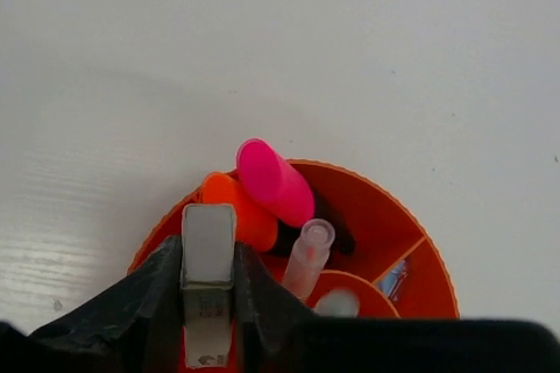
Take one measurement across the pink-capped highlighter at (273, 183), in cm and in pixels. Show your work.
True size ≈ 1.9 cm
Edge pixels: (255, 202), (291, 166)
Size in pixels = √((291 - 255)² + (202 - 166)²) = 51 px
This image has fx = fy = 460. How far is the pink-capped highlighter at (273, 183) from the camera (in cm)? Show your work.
Distance = focal length · true size / size in pixels = 460 · 1.9 / 51 = 17.1 cm
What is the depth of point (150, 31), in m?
0.278
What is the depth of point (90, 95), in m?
0.265
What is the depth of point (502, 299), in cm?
31.3
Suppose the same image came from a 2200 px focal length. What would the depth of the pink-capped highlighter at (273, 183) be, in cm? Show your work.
Distance = focal length · true size / size in pixels = 2200 · 1.9 / 51 = 82.0 cm
